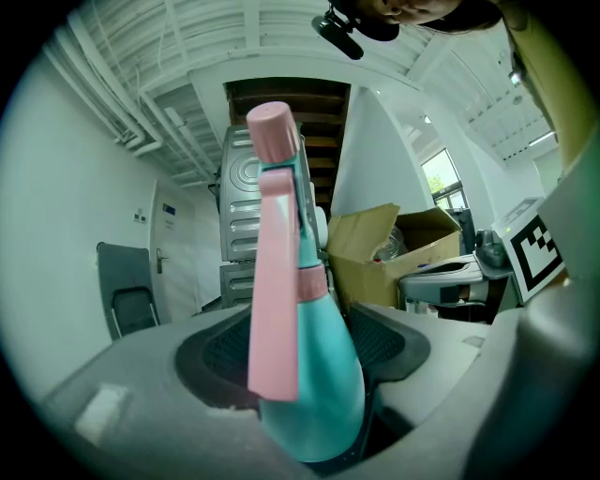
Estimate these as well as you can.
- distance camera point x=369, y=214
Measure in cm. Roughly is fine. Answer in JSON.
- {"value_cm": 61}
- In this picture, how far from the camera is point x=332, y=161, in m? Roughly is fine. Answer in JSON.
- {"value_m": 1.71}
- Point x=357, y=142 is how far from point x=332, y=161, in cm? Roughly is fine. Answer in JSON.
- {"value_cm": 41}
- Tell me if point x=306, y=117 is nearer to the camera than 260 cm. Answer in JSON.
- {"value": true}
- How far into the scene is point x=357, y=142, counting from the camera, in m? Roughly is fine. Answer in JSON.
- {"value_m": 1.39}
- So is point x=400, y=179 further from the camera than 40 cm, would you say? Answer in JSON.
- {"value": true}
